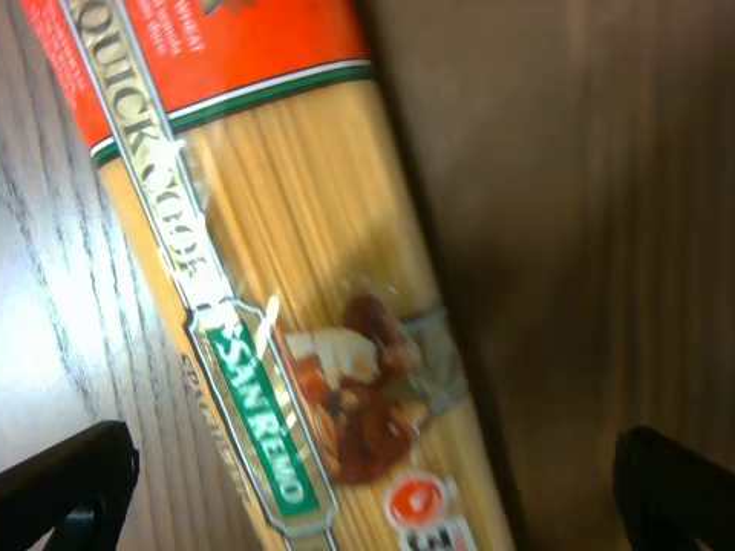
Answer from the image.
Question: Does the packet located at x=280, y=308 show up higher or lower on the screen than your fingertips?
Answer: In the photo, the packet located at x=280, y=308 appears higher than the fingertips.

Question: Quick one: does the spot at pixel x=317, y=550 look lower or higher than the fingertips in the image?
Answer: In the image, the spot at pixel x=317, y=550 appears lower than the fingertips.

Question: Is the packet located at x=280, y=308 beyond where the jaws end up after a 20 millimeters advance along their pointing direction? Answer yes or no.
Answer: yes

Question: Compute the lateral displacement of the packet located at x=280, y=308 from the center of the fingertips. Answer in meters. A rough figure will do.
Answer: Estimate: 0.03 meters left.

